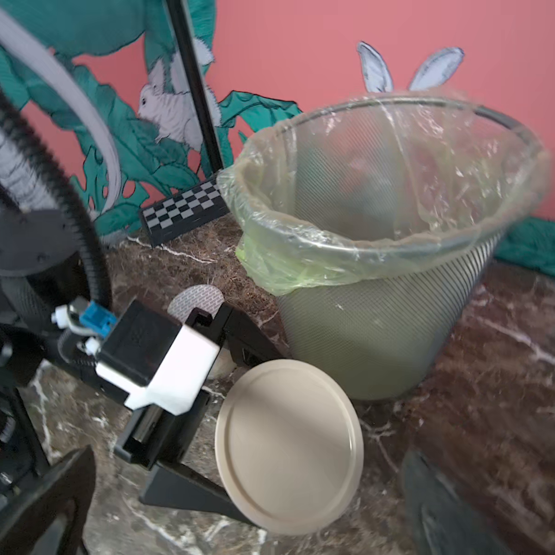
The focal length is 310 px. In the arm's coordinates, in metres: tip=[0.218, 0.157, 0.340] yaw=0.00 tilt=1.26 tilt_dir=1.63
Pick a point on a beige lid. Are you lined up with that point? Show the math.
Beige lid: at (287, 447)
Spot straight below the gripper: (276, 521)
Offset right in the image ~ 0.009 m
Offset up in the image ~ 0.029 m
Image right, in the arm's axes = (cos(yaw), sin(yaw)) = (cos(0.00), sin(0.00)) = (1.000, 0.000)
Image up, in the arm's axes = (-sin(yaw), cos(yaw)) = (0.000, 1.000)
Move = offset right * image right + offset up * image up = 0.009 * (1.000, 0.000) + 0.029 * (0.000, 1.000) = (0.009, 0.029) m
New position = tip + move = (0.218, 0.157) + (0.009, 0.029) = (0.227, 0.186) m
Distance to move = sqrt(0.009**2 + 0.029**2) = 0.030 m
Lined up (within 0.02 m)? 0.030 >= 0.02, so no
